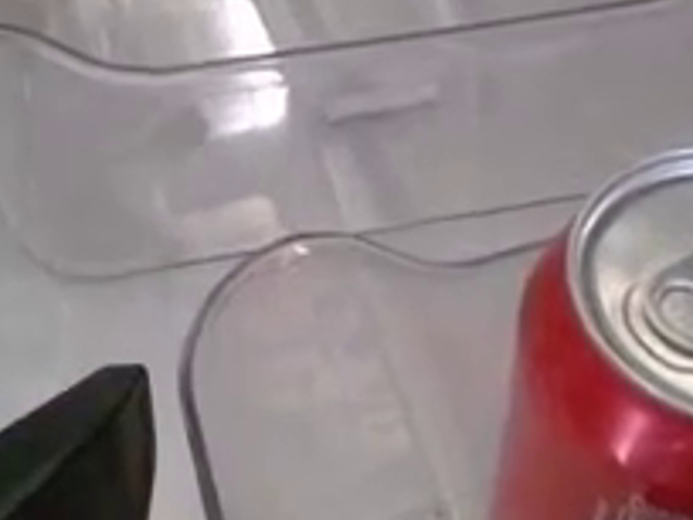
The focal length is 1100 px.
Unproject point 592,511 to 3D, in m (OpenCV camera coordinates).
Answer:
(0.042, 0.042, 0.187)

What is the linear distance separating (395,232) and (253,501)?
9.8 centimetres

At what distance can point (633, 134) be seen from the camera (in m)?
0.368

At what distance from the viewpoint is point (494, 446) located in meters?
0.299

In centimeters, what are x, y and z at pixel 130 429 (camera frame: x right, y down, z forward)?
(-1.9, 1.5, 9.7)

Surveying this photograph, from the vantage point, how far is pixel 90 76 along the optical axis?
0.264m

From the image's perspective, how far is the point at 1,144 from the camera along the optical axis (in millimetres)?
299

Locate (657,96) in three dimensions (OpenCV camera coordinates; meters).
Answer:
(0.105, -0.055, 0.370)

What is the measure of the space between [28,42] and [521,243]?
0.527 feet

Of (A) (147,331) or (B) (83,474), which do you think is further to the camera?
(A) (147,331)

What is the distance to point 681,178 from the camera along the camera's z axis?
0.622 ft

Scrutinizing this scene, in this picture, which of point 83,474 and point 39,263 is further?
point 39,263

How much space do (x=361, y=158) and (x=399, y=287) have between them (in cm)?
5.4

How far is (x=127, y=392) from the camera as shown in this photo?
9.7 cm

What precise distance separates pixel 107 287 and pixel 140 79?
0.091 metres

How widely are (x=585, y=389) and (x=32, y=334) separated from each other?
199 millimetres

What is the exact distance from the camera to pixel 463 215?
34.9cm

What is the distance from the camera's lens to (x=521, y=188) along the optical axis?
0.355 metres

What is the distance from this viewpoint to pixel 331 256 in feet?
1.118

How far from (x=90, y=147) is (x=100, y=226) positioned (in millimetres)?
51
